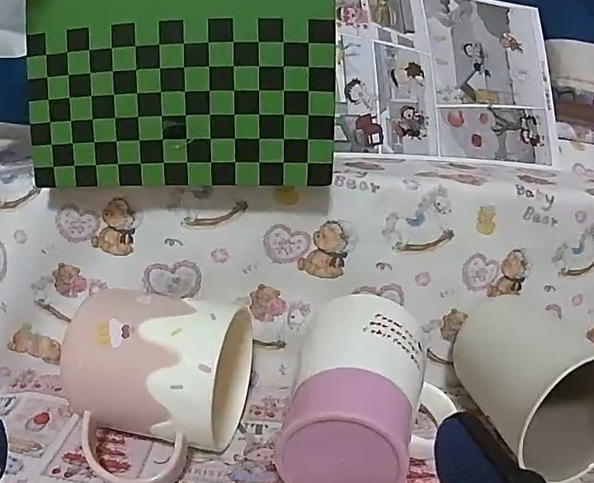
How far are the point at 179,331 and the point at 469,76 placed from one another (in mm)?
321

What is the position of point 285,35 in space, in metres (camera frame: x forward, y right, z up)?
(0.254, -0.003, 0.109)

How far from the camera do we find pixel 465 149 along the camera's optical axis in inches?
15.72

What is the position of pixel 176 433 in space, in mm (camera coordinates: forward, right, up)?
(239, -59, -97)

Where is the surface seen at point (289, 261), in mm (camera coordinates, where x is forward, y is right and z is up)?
(316, -5, -12)

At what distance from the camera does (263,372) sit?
13.08 inches

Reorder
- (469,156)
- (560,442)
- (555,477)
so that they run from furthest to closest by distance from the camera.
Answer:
(469,156) → (560,442) → (555,477)

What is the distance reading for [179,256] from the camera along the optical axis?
30.8cm

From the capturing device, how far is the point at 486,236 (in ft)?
1.05

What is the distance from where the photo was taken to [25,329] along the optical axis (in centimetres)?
30.6

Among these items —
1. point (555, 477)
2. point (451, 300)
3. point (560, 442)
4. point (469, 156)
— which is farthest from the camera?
point (469, 156)

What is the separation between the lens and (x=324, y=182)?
11.11 inches

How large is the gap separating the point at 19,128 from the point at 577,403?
1.421ft

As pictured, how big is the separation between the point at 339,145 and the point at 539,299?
0.19 metres

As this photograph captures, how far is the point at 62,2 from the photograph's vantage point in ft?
0.78

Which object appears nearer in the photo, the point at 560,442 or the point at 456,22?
the point at 560,442

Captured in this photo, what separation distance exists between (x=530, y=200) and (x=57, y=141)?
0.977 feet

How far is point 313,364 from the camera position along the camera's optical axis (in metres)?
0.26

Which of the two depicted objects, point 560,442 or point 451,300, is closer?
point 560,442

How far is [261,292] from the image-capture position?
321mm

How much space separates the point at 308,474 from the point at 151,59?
22.6 cm

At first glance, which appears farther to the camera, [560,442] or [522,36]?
[522,36]

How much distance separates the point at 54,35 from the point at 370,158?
23.7 cm
